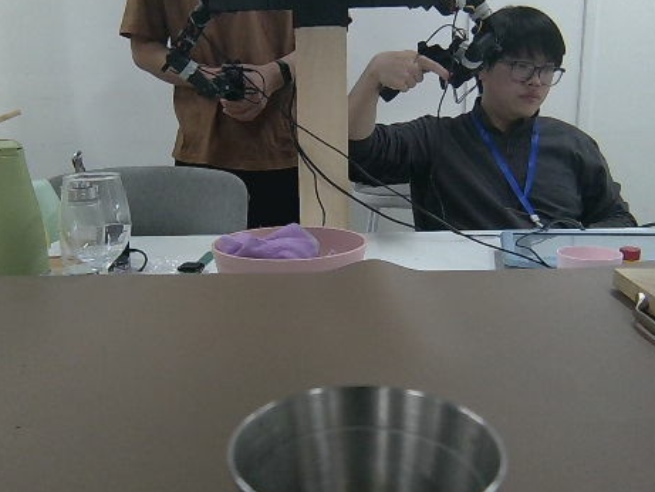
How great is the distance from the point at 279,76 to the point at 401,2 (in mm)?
426

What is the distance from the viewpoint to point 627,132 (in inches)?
98.61

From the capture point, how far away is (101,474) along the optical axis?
31.4 cm

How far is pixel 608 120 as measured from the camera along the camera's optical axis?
249.4 cm

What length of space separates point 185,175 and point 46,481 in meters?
1.111

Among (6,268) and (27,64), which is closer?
(6,268)

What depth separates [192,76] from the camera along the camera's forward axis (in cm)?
142.4

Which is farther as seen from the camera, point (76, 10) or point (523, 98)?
point (76, 10)

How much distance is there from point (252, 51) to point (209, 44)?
109 mm

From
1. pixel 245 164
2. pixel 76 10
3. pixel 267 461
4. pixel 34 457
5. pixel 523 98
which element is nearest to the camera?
pixel 267 461

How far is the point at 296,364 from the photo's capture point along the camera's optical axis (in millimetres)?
439

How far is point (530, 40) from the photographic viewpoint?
140.0 cm

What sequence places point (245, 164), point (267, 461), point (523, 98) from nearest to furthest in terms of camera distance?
point (267, 461), point (523, 98), point (245, 164)

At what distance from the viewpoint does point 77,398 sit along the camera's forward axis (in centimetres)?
39.3

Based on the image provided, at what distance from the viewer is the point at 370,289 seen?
0.601 metres

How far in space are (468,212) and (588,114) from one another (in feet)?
4.010

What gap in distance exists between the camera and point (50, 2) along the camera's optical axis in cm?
236.5

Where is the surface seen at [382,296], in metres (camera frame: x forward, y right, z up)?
(0.579, 0.048, -0.044)

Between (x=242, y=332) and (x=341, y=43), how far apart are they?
32.24 inches

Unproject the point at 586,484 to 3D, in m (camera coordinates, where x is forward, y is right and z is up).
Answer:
(0.303, 0.118, -0.109)

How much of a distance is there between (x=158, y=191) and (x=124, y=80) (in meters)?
1.213

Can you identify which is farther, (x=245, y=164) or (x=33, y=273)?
(x=245, y=164)

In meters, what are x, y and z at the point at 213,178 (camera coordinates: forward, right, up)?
(1.371, -0.236, 0.140)
